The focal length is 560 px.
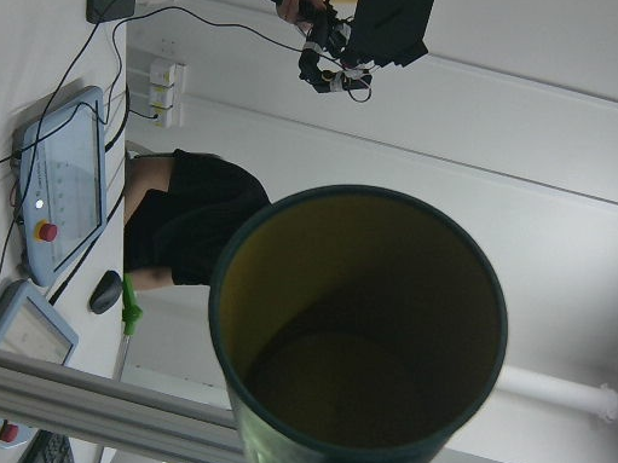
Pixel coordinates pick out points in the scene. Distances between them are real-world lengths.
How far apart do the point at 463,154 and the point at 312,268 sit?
2379 mm

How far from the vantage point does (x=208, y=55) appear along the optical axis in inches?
93.59

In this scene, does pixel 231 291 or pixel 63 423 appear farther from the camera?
pixel 63 423

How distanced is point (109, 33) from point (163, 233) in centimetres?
73.7

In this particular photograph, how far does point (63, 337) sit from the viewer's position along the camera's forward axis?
1.099 metres

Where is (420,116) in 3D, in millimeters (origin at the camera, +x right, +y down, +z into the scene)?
(474, -490, 2364)

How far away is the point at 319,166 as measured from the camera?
8.433ft

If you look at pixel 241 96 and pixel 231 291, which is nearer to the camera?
pixel 231 291

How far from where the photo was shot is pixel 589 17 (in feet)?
6.709

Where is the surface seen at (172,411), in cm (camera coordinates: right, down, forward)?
(-12.3, 16.2, 52.0)

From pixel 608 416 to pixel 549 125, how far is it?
1376 mm

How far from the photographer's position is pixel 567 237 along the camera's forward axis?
101.15 inches

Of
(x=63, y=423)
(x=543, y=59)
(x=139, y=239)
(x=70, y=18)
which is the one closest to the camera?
(x=63, y=423)

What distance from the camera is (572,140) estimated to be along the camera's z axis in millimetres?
2315

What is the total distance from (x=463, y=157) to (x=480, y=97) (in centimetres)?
28.1

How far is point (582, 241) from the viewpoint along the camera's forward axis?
2.565m

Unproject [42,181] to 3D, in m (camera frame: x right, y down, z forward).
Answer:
(-0.408, -0.077, 0.883)

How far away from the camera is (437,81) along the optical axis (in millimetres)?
2272

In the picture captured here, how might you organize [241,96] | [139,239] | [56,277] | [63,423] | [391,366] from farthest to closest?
[241,96]
[139,239]
[56,277]
[63,423]
[391,366]

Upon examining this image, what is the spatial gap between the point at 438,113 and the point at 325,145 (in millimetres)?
513

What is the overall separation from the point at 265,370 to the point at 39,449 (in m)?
1.148

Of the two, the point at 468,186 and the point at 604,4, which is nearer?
the point at 604,4

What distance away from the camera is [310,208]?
15.3 centimetres
